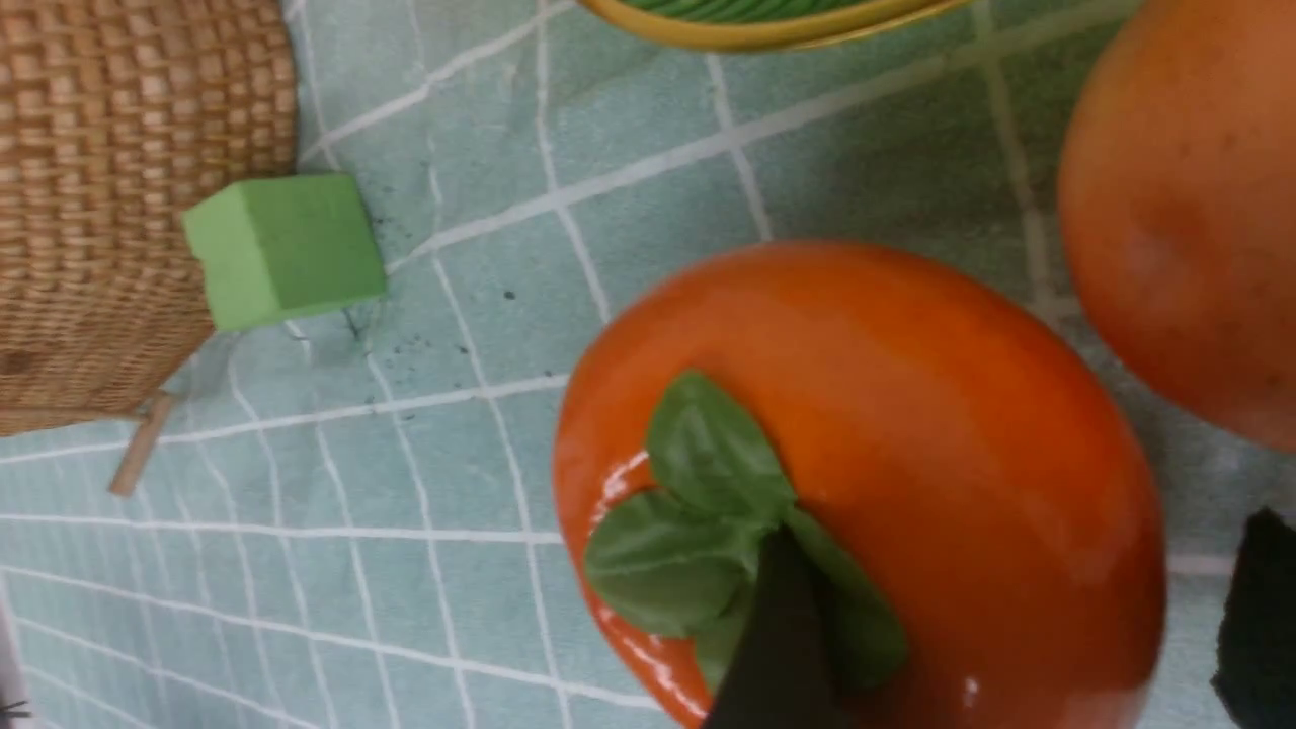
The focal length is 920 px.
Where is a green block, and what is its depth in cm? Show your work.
Location: (276, 231)
Opposite edges: (262, 180), (305, 315)
Size in the image = sqrt((305 - 262)^2 + (315 - 180)^2) = 142 px
Actual size: about 3.7 cm
Distance = focal length * actual size / size in the image = 920 * 3.7 / 142 = 24.0 cm
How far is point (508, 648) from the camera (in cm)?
26.5
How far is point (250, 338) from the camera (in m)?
0.34
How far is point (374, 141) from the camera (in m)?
0.26
